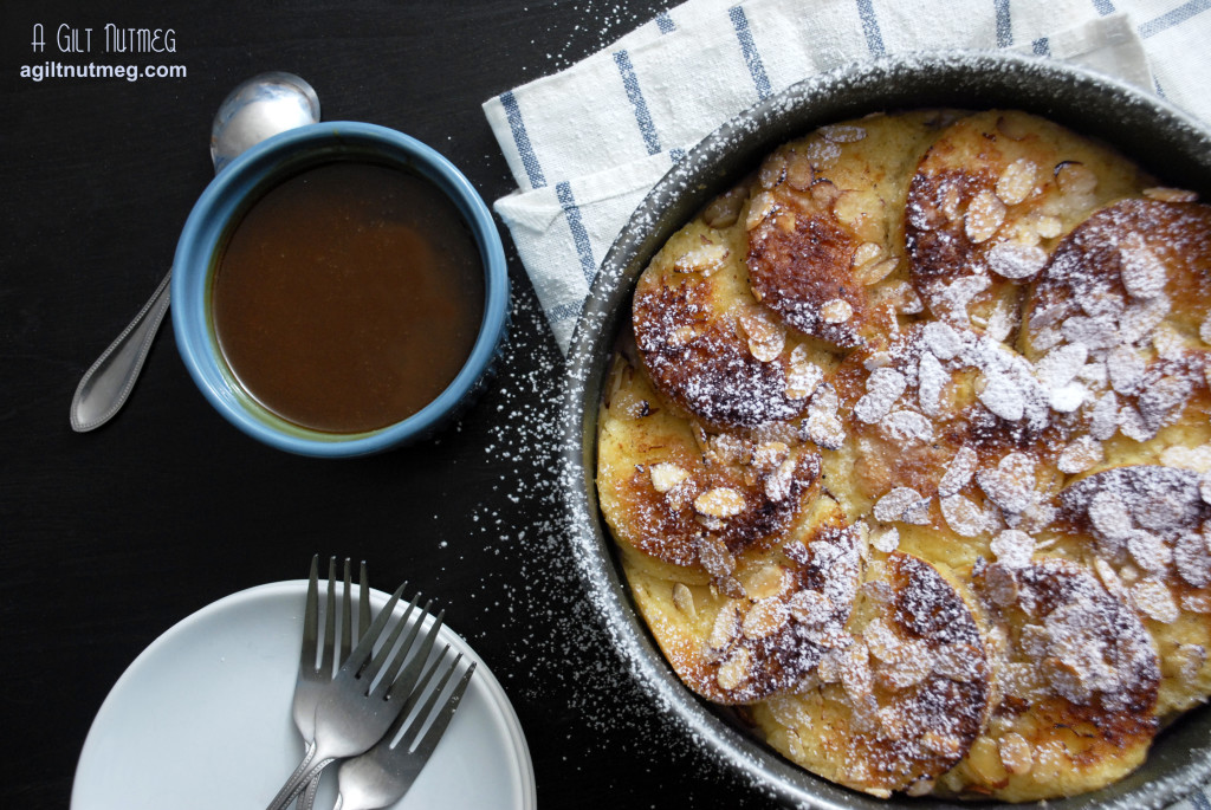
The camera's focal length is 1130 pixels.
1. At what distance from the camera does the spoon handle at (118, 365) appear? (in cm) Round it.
around 38cm
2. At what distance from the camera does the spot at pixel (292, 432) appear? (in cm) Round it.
around 34cm
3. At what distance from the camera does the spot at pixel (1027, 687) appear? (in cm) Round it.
around 27cm
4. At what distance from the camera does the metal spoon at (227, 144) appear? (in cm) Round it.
around 37cm
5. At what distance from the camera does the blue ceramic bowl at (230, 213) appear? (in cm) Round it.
around 34cm
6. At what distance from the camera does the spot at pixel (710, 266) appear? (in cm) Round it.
around 29cm
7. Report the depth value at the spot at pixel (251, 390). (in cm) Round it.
around 34cm
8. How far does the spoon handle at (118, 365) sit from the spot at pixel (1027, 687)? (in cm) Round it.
around 30cm
